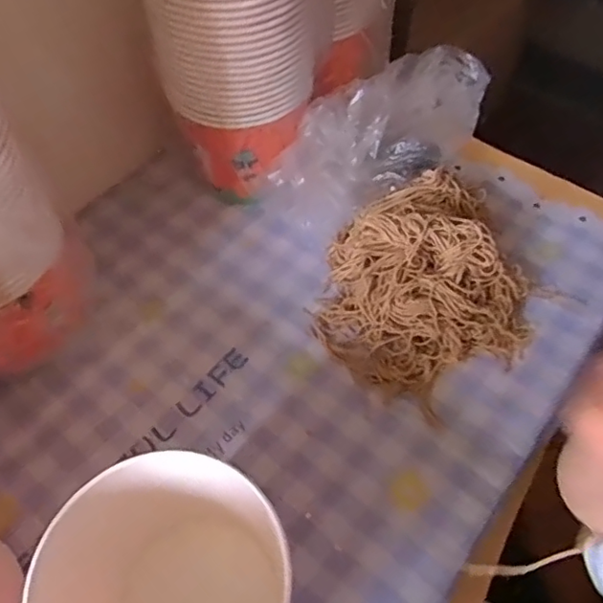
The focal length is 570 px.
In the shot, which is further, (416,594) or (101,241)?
(101,241)

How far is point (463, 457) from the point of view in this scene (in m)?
0.543

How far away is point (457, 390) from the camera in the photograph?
0.578 m

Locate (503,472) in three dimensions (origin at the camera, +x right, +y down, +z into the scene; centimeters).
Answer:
(19.0, 16.0, 53.5)

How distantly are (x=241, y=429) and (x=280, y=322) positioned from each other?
0.419 feet

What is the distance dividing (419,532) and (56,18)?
652 millimetres

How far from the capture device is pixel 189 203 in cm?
72.4

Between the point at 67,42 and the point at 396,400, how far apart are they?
544 mm

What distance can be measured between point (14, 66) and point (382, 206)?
45.4cm

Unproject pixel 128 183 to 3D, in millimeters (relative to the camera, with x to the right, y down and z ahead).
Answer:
(-228, -156, 750)

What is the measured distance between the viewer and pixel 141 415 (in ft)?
1.858

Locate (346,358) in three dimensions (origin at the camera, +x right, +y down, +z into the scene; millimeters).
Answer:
(46, 59, 593)

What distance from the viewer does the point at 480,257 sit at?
1.961 ft

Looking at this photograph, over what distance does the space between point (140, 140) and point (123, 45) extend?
0.119m

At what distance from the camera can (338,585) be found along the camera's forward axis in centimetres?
48.0

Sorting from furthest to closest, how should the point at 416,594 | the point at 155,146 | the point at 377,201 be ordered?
the point at 155,146 → the point at 377,201 → the point at 416,594

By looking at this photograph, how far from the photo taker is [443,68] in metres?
0.711

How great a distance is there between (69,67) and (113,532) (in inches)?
20.75

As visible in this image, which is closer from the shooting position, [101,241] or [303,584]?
[303,584]

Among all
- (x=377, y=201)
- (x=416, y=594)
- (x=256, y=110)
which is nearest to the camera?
(x=416, y=594)

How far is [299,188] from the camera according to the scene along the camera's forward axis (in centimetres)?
61.4

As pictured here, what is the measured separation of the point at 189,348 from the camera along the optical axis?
606mm

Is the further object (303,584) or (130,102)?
(130,102)
